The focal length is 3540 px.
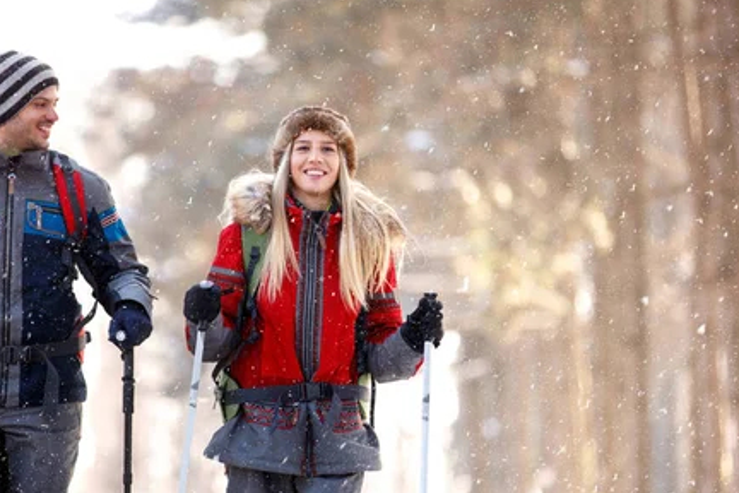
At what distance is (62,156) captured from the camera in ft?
43.6

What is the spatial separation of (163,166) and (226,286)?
32.6 metres

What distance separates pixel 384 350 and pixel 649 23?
30057 millimetres

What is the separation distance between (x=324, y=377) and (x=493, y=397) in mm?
55831

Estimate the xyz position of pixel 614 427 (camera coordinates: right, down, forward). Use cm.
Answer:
(310, 228, 4471)

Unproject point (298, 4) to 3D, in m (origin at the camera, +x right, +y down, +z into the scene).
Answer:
(-0.76, -2.60, 37.95)

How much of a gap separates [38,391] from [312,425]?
0.99 meters

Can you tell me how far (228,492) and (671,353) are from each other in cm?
5358

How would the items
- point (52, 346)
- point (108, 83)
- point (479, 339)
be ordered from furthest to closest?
point (479, 339) → point (108, 83) → point (52, 346)

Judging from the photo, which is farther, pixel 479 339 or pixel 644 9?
pixel 479 339

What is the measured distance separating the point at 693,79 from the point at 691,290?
490cm

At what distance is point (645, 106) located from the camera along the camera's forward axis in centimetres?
4401

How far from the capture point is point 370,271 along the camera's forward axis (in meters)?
13.4

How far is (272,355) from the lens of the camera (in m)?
12.9

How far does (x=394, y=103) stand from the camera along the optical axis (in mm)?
42102

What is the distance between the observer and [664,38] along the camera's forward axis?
4286 cm

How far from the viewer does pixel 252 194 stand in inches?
527

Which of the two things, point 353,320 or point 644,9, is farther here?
point 644,9

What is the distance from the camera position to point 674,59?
3667cm

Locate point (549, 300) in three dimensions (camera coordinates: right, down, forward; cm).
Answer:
(244, 73, 4784)

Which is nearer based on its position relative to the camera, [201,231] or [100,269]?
[100,269]

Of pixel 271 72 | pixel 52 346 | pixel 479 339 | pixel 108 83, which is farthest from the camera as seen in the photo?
pixel 479 339

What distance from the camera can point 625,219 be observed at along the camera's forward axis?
42.4 metres
